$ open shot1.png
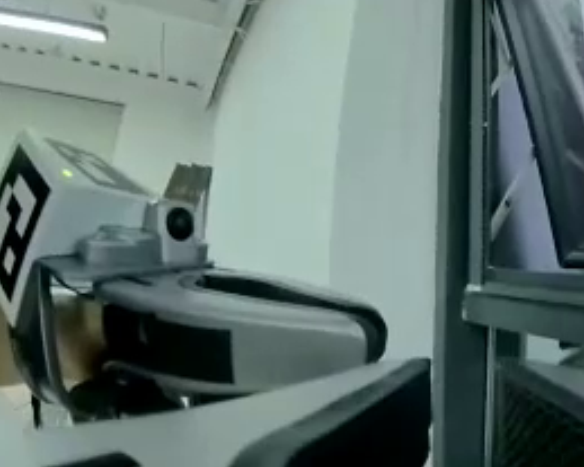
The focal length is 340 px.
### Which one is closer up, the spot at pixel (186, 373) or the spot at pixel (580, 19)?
spot at pixel (186, 373)

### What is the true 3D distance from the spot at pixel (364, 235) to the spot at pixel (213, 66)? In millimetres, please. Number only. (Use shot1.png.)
3387

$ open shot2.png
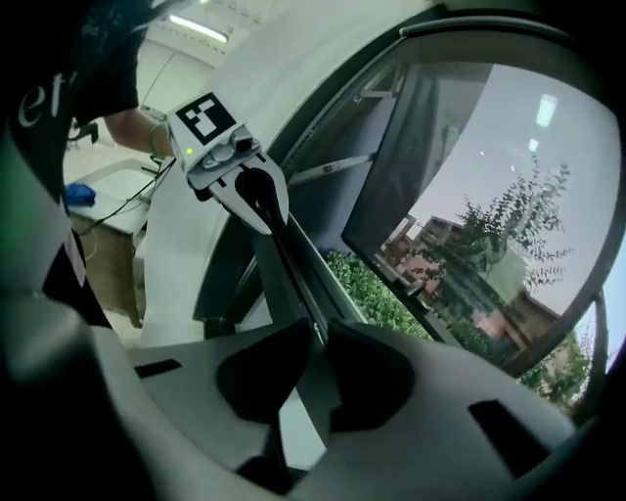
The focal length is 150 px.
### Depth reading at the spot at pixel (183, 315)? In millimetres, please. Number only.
563

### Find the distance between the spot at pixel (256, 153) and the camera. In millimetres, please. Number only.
173

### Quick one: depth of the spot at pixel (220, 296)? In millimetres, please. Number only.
562

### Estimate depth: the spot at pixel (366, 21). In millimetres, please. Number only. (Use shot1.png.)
594

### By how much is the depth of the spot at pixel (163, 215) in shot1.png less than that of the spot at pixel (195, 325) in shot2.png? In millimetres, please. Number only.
392

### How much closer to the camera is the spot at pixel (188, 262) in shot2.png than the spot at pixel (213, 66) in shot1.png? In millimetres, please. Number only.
2969

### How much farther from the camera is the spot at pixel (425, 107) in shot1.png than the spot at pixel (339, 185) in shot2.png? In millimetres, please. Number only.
130

